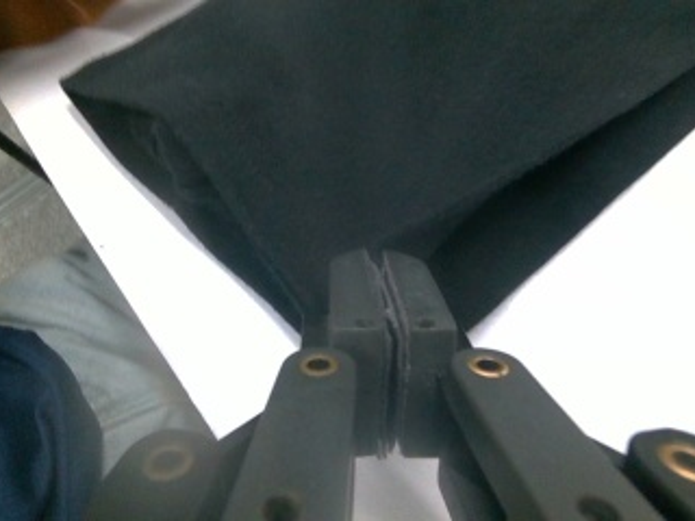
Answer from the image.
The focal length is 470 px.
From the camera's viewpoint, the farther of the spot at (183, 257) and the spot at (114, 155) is the spot at (114, 155).
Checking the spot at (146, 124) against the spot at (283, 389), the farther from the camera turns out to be the spot at (146, 124).
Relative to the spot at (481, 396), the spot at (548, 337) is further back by two inches.
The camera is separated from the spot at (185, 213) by six inches.
